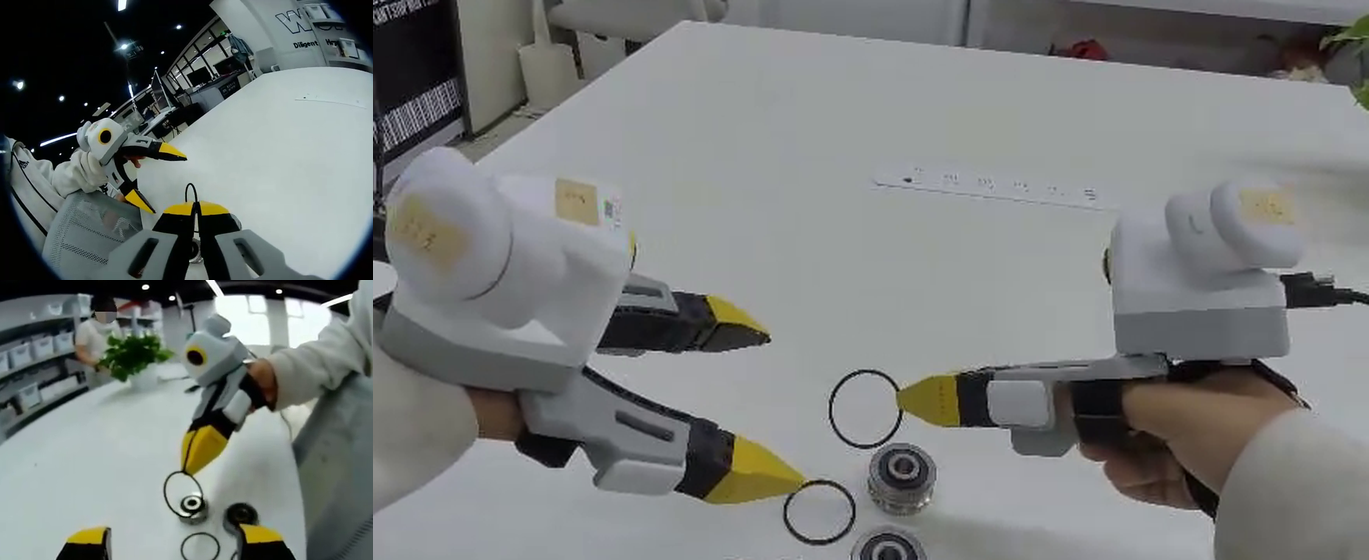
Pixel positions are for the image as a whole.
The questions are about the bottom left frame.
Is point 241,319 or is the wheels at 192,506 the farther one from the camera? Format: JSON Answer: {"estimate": "point 241,319"}
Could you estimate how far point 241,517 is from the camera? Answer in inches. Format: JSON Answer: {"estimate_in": 6.7}
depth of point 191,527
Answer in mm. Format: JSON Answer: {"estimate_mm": 185}
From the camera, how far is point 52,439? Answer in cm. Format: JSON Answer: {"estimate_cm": 48.2}
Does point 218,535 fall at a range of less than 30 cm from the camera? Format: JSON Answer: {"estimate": true}
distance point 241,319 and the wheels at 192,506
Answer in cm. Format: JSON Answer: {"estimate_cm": 541.7}
